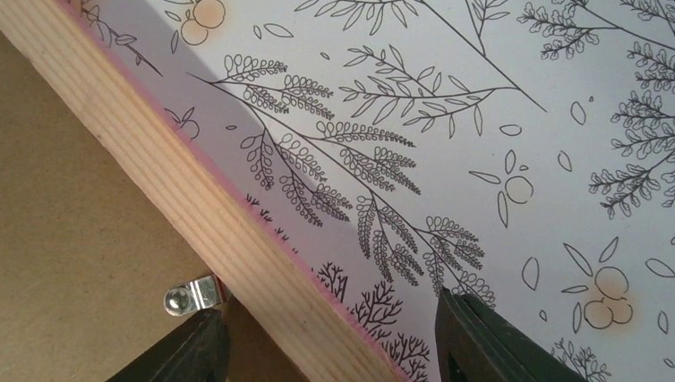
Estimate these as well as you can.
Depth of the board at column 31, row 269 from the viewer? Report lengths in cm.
10.0 centimetres

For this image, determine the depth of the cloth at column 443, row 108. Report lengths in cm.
11.5 centimetres

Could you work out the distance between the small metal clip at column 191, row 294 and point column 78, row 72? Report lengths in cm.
6.3 centimetres

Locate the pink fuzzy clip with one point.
can't see any pink fuzzy clip

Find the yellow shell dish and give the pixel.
not in this picture

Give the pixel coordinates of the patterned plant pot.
not visible

